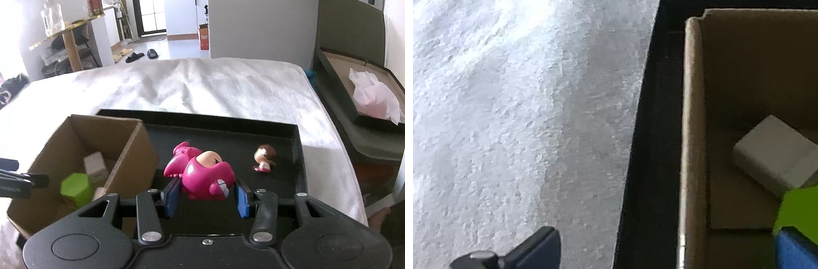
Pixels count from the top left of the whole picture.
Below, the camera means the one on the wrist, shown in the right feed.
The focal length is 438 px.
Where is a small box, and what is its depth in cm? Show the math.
Location: (780, 155)
Edge pixels: (761, 185), (799, 132)
Size in pixels = sqrt((799 - 761)^2 + (185 - 132)^2) = 65 px
Real size ≈ 3.8 cm
Depth = focal length * real size / size in pixels = 438 * 3.8 / 65 = 25.6 cm
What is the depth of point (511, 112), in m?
0.324
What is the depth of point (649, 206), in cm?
25.2
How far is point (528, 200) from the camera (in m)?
0.271
